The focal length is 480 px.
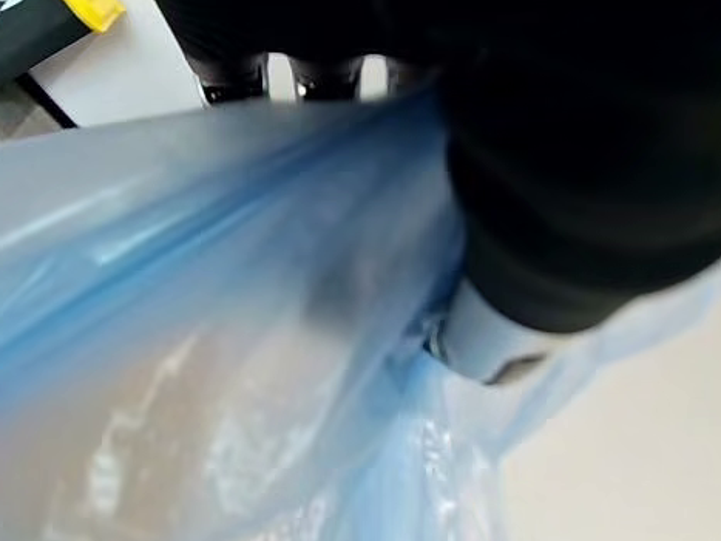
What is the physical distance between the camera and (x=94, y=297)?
0.141m

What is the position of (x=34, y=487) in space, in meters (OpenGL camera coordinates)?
(-0.105, -0.070, -0.167)

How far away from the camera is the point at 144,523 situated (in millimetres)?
185

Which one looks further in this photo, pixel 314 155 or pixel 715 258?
pixel 314 155

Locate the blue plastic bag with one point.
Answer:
(181, 387)

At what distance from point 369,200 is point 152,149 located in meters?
0.055

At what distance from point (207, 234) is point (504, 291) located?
0.271 ft

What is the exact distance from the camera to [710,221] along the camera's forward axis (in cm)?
6.2

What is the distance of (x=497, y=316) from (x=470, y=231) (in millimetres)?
25

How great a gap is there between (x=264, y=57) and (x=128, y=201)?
54 mm

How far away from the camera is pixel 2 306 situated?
13.7 centimetres

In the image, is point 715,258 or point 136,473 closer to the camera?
point 715,258

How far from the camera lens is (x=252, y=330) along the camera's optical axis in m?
0.156

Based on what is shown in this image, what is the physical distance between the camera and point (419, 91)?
103 mm

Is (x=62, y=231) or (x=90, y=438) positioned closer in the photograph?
(x=62, y=231)

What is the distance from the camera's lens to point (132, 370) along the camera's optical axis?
0.523 feet

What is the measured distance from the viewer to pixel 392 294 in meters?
0.134

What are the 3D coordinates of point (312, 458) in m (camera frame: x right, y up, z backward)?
(-0.018, -0.073, -0.190)
